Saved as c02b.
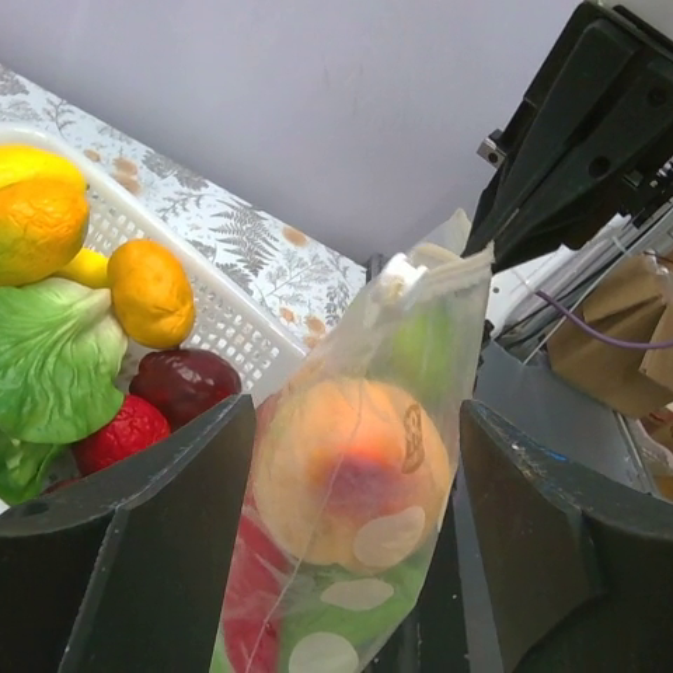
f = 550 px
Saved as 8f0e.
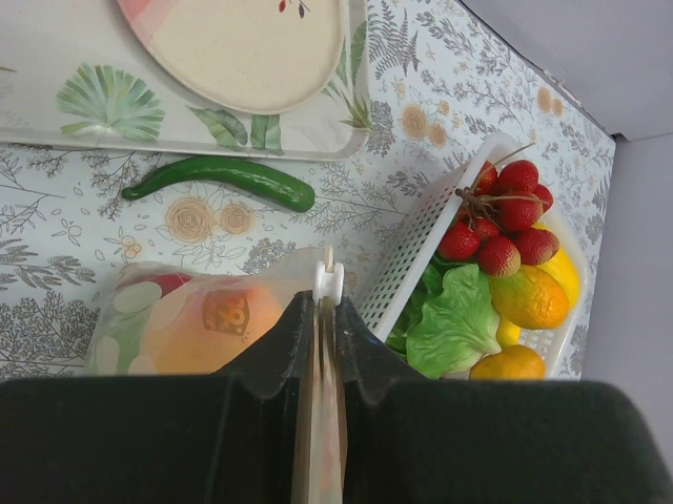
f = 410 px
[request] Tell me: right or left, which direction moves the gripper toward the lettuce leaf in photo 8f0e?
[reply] right
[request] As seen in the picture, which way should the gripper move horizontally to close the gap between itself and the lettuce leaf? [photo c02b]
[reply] left
